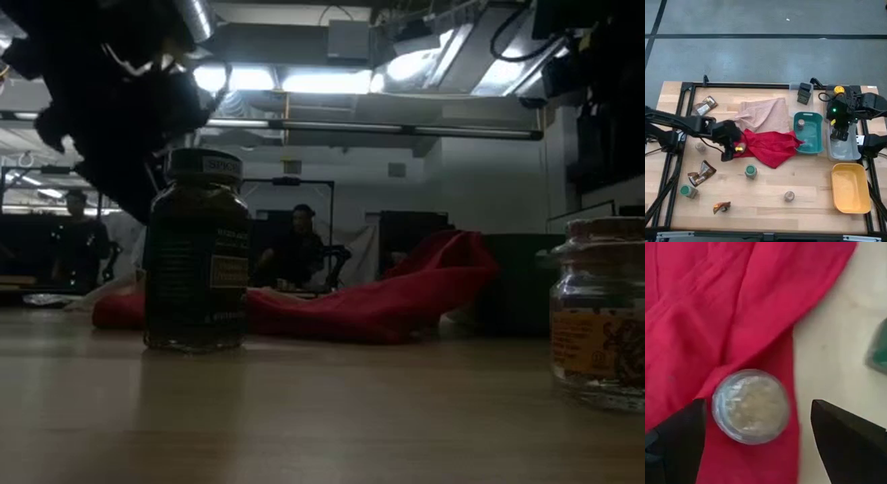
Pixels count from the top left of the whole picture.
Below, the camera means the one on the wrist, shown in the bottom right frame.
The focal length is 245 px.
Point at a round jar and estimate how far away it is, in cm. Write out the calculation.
Location: (751, 405)
Endpoints: (724, 379), (779, 434)
Apparent size = sqrt((779 - 724)^2 + (434 - 379)^2) = 78 px
Real size: about 4.1 cm
Depth = focal length * real size / apparent size = 245 * 4.1 / 78 = 12.9 cm
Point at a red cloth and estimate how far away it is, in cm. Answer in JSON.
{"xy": [729, 320], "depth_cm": 18.1}
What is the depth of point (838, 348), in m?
0.192
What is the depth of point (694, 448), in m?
0.085
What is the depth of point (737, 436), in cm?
12.6
